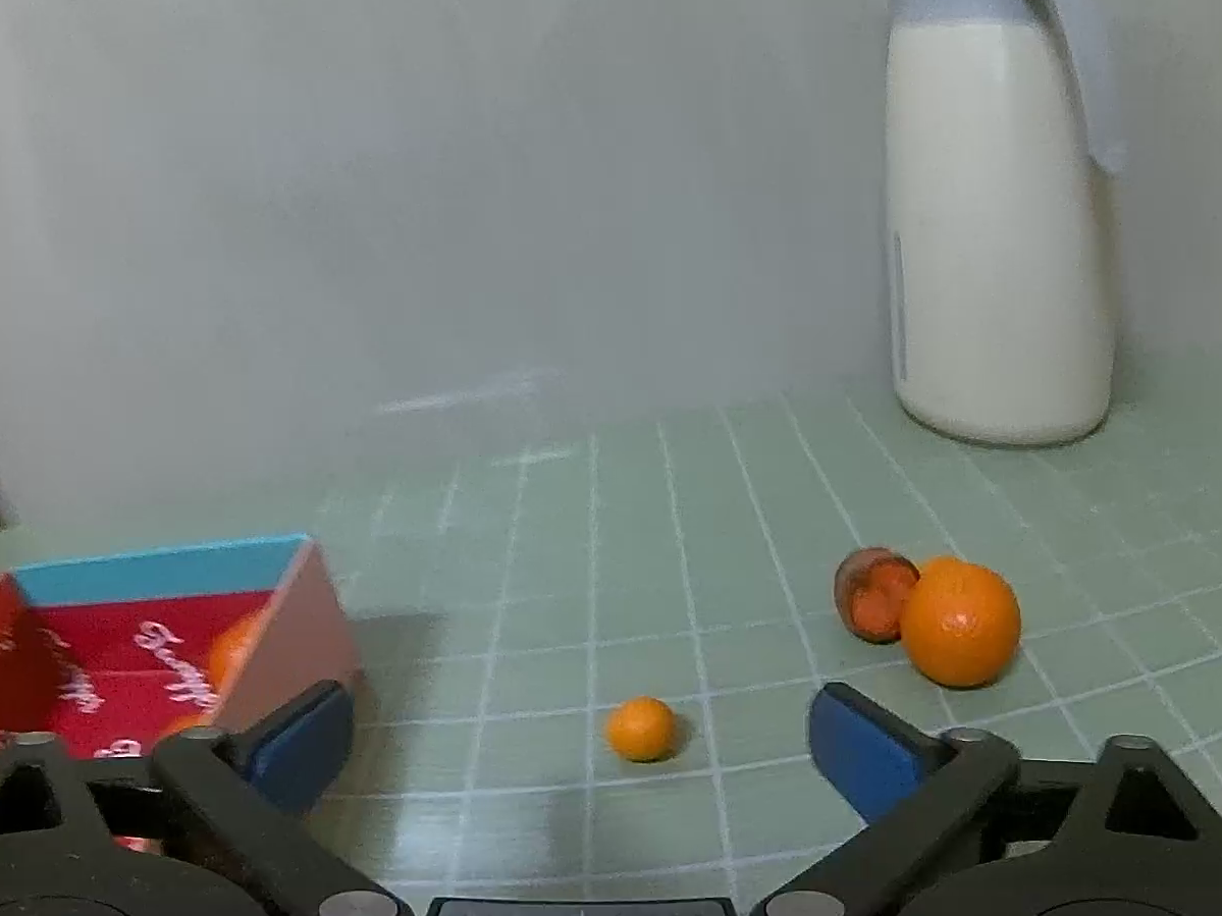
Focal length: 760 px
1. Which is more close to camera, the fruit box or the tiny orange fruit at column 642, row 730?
the tiny orange fruit
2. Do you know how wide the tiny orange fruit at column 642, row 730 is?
approximately 2 cm
